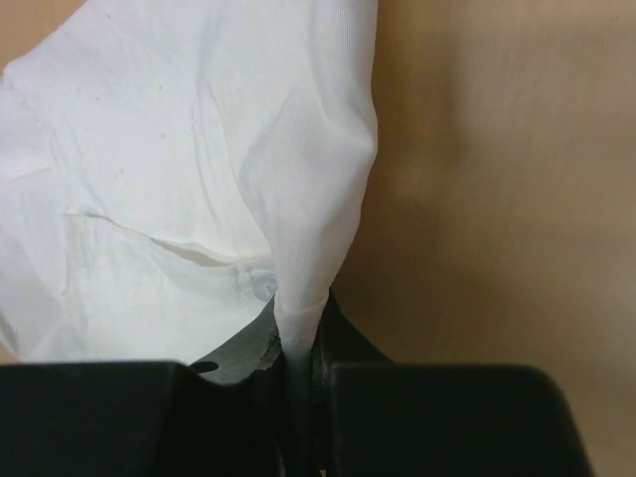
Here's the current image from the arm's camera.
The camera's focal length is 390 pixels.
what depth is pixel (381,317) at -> 5.7 in
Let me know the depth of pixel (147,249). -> 7.5 in
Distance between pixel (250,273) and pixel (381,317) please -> 2.3 in
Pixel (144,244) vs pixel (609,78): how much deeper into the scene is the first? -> 3.8 in
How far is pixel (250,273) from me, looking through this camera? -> 6.6 in
